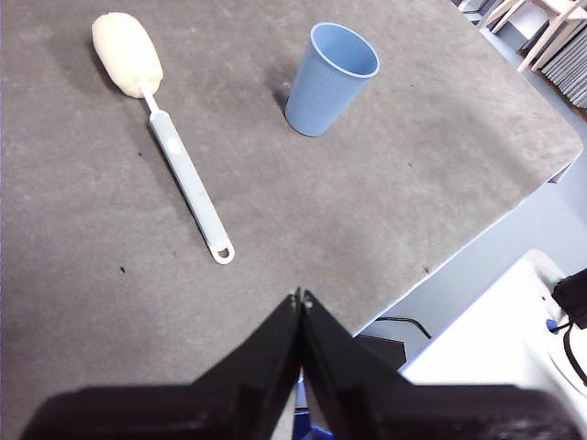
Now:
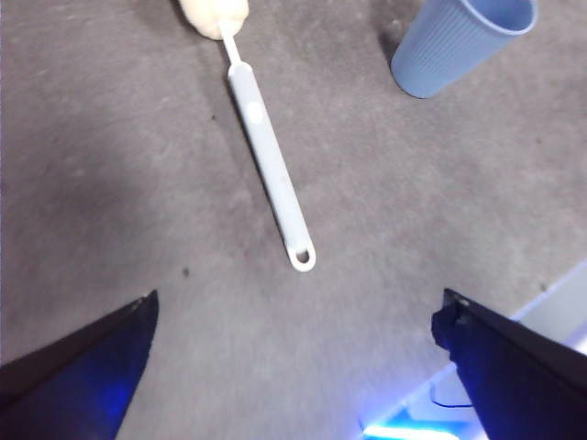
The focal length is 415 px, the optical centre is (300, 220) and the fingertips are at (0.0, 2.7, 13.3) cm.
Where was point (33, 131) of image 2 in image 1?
out of view
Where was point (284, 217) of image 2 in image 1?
[204, 224]
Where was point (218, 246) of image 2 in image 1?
[150, 248]
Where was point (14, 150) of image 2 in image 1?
out of view
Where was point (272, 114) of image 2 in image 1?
[190, 150]
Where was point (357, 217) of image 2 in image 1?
[267, 223]
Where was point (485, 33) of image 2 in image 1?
[342, 78]
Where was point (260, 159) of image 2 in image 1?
[181, 180]
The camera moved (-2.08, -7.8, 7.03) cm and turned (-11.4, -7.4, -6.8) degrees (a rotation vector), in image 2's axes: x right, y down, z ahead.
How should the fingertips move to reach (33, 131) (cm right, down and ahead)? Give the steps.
Match in image 1: out of view, so can't triangulate
Estimated depth ≈ 27.4 cm
Right of the camera = (x - centre x) × depth / focal length = (33 - 300) × 27.4 / 415 = -17.6 cm
Down from the camera = (y - centre y) × depth / focal length = (131 - 220) × 27.4 / 415 = -5.9 cm
Offset = (right, down, depth) - fingertips = (-17.6, -5.9, 27.4) - (0.0, 2.7, 13.3) = (-17.6, -8.6, 14.1) cm
Between the fingers? no
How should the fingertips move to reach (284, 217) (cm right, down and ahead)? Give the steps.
Match in image 1: (204, 224)
Lens distortion: small
With the camera's turn undone = (204, 224) rotated by (11.4, 7.4, 6.8) degrees = (263, 133)
Parallax in y = 133 - 217 = -84 px
Pixels from centre = 133 - 220 = -87 px
Depth = (focal length × move down - pixels from centre × move ahead) / parallax = (415 × (-7.8) - (-87) × 7.03) / (-84) = (-3237 - (-611.61)) / (-84) = -2625.39 / (-84) = 31.3 cm
Right of the camera = (x - centre x) × depth / focal length = (284 - 300) × 31.3 / 415 = -1.2 cm
Down from the camera = (y - centre y) × depth / focal length = (217 - 220) × 31.3 / 415 = -0.2 cm
Offset = (right, down, depth) - fingertips = (-1.2, -0.2, 31.3) - (0.0, 2.7, 13.3) = (-1.2, -2.9, 18.0) cm
Between the fingers? no
